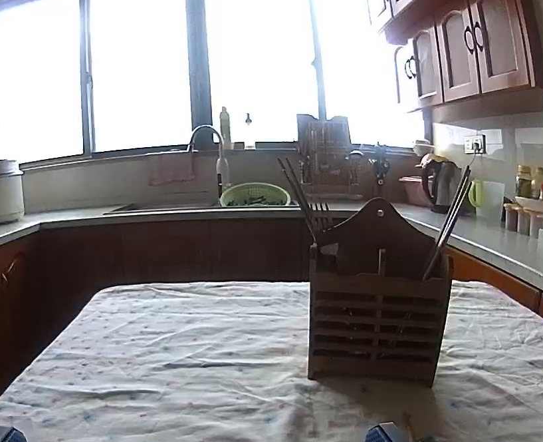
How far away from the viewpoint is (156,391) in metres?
0.372

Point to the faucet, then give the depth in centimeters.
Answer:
(222, 158), 197.4 centimeters

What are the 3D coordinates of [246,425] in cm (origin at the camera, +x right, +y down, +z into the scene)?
(-1.7, 17.6, 32.5)

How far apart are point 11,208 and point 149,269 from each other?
2.373 ft

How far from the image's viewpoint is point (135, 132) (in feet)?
7.425

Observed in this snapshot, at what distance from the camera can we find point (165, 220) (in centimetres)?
155.3

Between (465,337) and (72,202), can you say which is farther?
(72,202)

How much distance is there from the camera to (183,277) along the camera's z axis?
5.229 ft

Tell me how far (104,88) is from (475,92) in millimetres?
1942

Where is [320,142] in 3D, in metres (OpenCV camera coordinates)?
(0.245, -0.386, 1.973)

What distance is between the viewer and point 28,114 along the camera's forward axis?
2172mm

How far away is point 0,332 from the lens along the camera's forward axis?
3.788 feet

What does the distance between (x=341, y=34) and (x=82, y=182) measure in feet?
5.680

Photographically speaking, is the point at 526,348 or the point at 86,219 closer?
the point at 526,348

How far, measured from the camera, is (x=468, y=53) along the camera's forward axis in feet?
4.424

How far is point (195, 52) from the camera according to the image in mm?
2224

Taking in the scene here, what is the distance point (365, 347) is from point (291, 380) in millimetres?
85

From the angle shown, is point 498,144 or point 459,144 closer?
point 498,144
